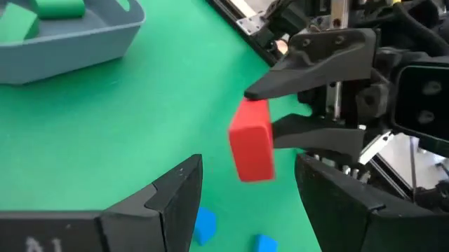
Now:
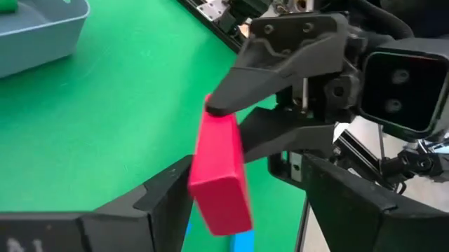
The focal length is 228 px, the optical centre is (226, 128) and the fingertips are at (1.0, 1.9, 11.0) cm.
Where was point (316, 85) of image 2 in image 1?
[349, 97]
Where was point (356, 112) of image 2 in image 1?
[389, 125]
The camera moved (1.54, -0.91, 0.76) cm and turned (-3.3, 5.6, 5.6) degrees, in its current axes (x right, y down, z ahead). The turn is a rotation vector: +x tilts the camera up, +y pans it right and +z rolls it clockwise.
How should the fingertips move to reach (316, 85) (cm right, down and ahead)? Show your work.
Match in image 1: (349, 97)
Lens distortion: too large to triangulate
Depth ≈ 15.6 cm
Right of the camera = (x − centre x) × depth ÷ focal length = (316 − 226) × 15.6 ÷ 228 = 6.2 cm
Down from the camera = (y − centre y) × depth ÷ focal length = (85 − 128) × 15.6 ÷ 228 = -2.9 cm
From the fingertips = (right, down, depth) − fingertips = (6.2, -2.9, 15.6) − (1.0, 1.9, 11.0) = (5.2, -4.8, 4.6) cm
Between the fingers? no
